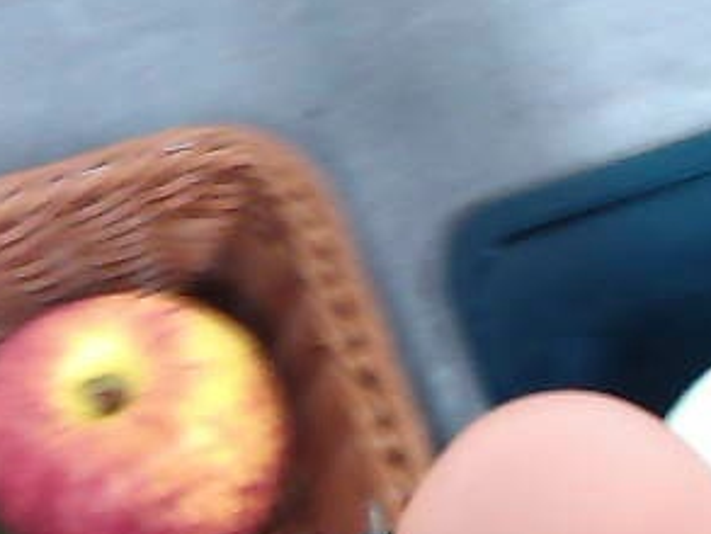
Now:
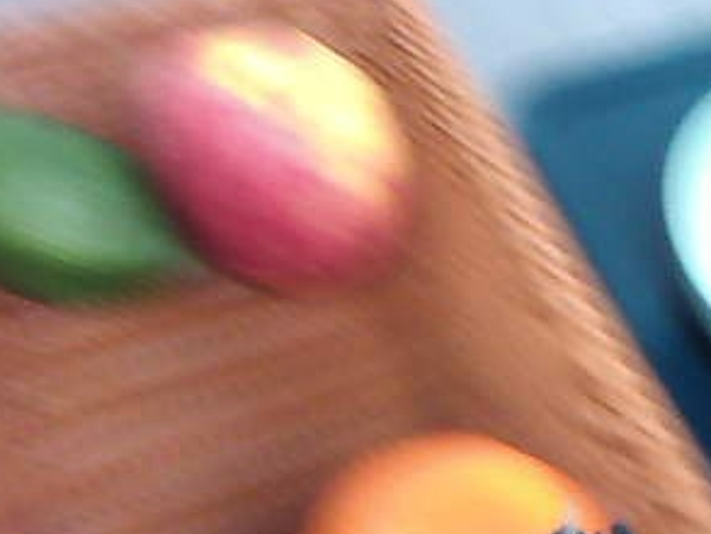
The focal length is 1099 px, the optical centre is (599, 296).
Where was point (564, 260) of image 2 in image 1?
out of view
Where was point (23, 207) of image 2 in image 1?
out of view
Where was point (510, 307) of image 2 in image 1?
out of view
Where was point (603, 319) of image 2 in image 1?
out of view
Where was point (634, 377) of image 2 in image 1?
out of view
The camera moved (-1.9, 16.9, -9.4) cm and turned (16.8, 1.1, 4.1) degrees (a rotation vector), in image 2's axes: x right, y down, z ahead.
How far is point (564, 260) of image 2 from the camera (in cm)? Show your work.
In image 1: out of view, so can't triangulate
Depth ~ 32.4 cm
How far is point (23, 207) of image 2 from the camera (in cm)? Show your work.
In image 1: out of view, so can't triangulate
Depth ~ 32.2 cm
